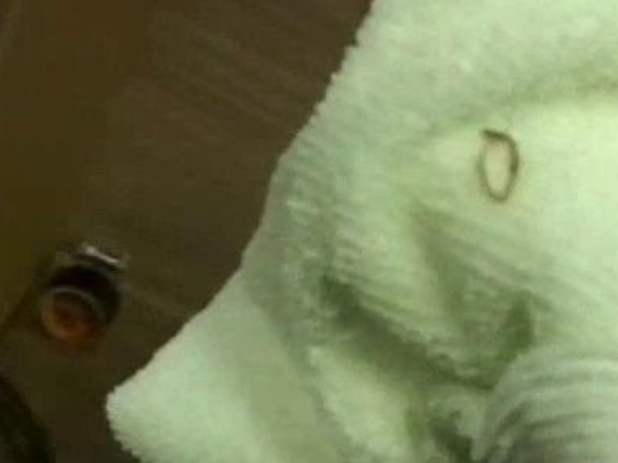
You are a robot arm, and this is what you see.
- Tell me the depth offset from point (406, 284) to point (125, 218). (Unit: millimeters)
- 603 millimeters.
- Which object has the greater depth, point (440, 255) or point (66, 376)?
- Point (66, 376).
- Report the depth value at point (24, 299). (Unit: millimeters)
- 796 millimeters.
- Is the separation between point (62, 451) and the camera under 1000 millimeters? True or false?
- True.
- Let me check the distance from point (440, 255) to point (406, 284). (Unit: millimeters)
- 6 millimeters.
